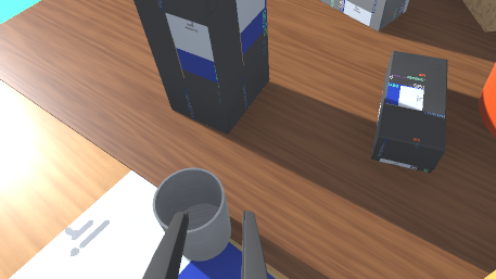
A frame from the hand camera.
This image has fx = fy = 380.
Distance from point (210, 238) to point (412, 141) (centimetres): 11.7
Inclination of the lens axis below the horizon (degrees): 54
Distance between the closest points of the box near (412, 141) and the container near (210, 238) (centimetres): 8.9
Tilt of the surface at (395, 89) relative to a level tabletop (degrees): 0
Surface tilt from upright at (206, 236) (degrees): 1
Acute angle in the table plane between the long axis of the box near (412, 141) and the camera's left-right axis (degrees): 71
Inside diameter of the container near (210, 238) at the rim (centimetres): 3.0
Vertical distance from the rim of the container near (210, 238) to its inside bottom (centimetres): 3.4
